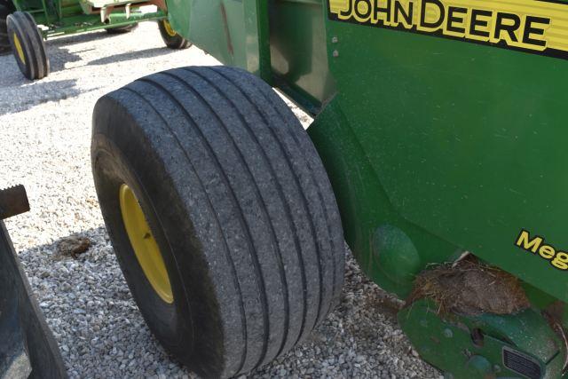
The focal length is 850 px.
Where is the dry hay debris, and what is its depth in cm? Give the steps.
Location: (469, 288)
Endpoints: (414, 282), (525, 295)
Span in the image = √((525 - 414)² + (295 - 282)²) = 112 px
Physical span ≈ 37.3 cm
Distance = focal length × physical span / span in the image = 850 × 37.3 / 112 = 283.1 cm
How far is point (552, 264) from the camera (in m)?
2.586
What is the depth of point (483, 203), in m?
2.675
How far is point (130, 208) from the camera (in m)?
3.495
